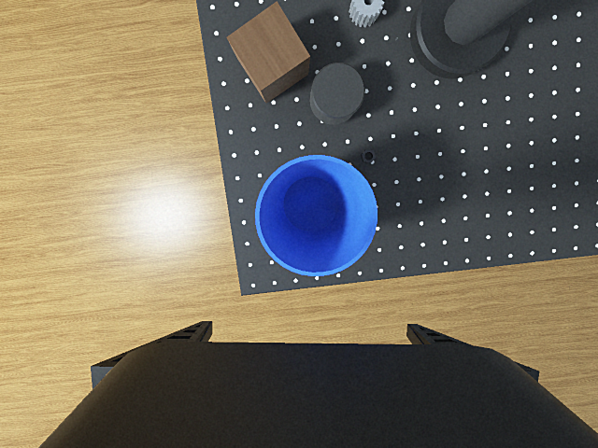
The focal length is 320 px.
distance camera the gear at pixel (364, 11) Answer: About 30 cm.
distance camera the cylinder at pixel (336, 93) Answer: About 29 cm.
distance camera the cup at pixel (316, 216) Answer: About 34 cm.
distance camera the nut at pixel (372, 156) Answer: About 33 cm.
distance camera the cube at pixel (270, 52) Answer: About 27 cm.
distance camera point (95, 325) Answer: About 119 cm.
